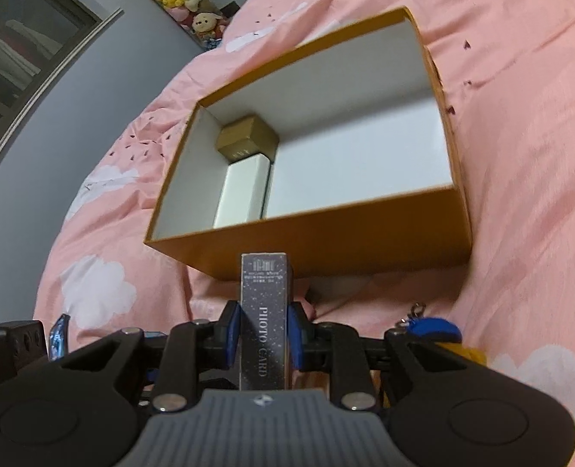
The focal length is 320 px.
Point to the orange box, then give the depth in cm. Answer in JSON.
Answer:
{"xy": [326, 244], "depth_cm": 24.8}

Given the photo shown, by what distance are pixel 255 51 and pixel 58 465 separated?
2.053ft

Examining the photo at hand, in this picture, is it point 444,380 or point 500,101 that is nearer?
point 444,380

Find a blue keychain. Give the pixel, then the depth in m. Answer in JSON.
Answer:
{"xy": [434, 328], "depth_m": 0.187}

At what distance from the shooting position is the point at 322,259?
0.277 meters

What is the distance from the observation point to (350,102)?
0.371m

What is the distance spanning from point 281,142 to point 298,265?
0.676ft

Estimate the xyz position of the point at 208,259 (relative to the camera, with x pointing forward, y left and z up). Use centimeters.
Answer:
(32.4, 8.1, -2.6)

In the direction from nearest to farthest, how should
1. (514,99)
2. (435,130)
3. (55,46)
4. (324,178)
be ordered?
(514,99), (435,130), (324,178), (55,46)

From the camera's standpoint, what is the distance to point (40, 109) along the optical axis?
1.077m

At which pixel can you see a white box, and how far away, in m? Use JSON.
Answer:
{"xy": [243, 193], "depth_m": 0.398}

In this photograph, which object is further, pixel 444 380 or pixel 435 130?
pixel 435 130

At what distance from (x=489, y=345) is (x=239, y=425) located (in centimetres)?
18.4

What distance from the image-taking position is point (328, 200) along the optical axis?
35.1cm

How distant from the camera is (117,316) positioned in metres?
0.327

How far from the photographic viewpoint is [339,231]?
0.223m

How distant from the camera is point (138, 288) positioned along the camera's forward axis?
13.79 inches

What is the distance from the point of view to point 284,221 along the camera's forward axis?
222 mm

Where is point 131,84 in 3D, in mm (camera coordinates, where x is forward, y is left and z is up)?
(1480, 837, 820)

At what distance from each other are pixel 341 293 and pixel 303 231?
0.100 m

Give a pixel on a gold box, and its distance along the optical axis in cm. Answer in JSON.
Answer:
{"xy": [247, 137], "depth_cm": 39.2}
